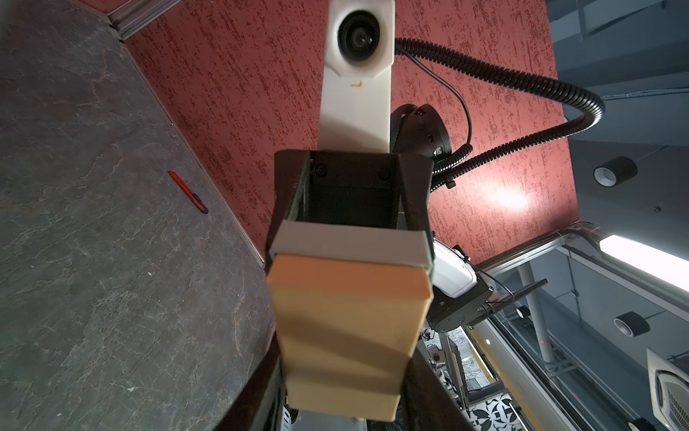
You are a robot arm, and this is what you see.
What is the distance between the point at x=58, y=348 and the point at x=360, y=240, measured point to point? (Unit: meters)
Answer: around 0.345 meters
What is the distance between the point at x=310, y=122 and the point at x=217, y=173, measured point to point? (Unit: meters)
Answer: around 0.300 meters
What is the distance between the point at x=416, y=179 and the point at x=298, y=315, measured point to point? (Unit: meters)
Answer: around 0.083 meters
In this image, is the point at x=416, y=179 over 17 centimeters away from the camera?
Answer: no
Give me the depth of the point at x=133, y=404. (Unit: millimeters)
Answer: around 274 millimeters
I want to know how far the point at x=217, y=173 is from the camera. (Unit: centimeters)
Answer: around 69.4 centimeters
